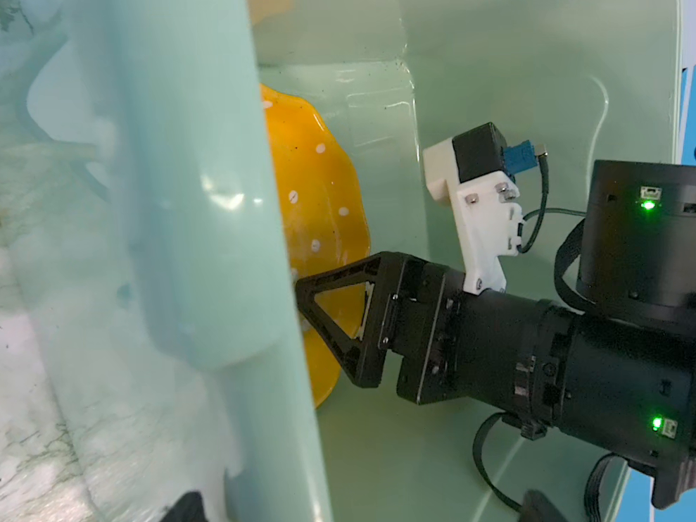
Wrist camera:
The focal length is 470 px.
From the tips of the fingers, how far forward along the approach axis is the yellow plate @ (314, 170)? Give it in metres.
0.22 meters.
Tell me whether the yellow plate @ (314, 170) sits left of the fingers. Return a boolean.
True
